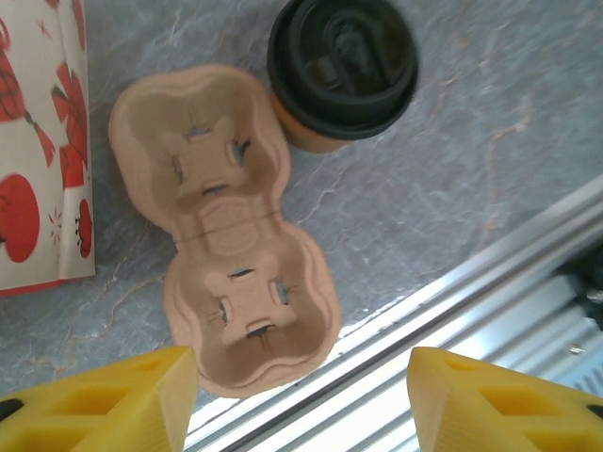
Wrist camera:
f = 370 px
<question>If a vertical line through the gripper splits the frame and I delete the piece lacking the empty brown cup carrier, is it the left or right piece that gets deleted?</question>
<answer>Right.</answer>
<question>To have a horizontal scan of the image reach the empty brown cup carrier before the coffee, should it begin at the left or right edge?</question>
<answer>Left.</answer>
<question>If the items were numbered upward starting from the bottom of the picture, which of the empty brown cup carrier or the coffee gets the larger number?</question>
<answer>The coffee.</answer>
